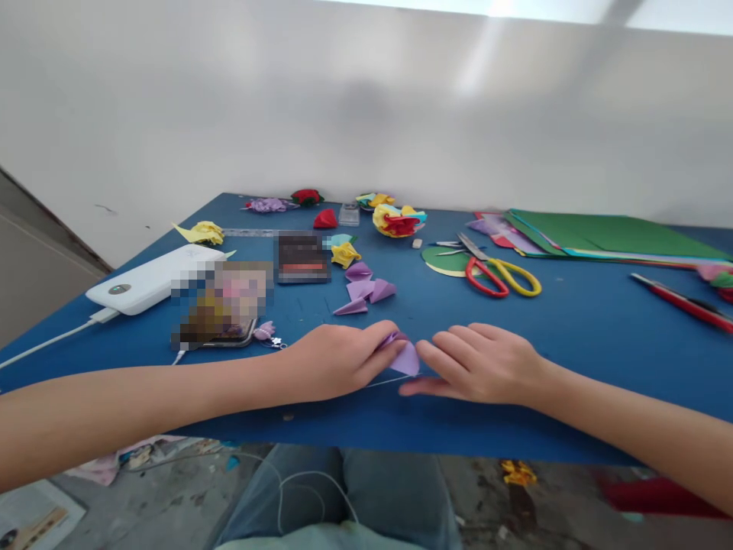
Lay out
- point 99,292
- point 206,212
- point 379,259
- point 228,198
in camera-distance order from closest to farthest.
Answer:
point 99,292, point 379,259, point 206,212, point 228,198

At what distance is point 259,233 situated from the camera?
444 millimetres

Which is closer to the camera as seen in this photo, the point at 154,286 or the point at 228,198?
the point at 154,286

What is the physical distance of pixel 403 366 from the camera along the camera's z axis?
20.9 cm

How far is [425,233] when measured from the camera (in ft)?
1.64

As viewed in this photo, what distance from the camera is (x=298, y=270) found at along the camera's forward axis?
35.3 cm

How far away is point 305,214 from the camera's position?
55.0 centimetres

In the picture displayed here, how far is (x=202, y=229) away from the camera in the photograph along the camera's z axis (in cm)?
36.6

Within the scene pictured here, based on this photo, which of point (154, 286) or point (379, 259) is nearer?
point (154, 286)

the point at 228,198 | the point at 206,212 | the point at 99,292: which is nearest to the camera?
the point at 99,292

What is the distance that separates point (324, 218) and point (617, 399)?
1.516 feet

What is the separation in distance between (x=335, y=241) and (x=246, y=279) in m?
0.16

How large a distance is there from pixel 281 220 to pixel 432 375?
469mm

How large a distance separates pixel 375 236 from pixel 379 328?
318 millimetres

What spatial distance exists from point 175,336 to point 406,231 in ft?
1.28

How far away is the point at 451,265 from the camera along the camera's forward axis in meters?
0.42

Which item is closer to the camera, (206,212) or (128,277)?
(128,277)

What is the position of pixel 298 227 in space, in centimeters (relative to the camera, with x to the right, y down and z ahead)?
(-14.0, -13.1, 48.7)

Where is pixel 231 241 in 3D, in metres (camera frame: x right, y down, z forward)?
(-0.240, -0.081, 0.409)

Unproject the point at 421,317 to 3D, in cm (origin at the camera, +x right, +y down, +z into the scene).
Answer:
(6.9, 7.1, 31.6)

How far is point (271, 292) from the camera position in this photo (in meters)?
0.32

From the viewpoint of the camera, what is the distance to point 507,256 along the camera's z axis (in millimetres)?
474

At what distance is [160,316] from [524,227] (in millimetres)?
702
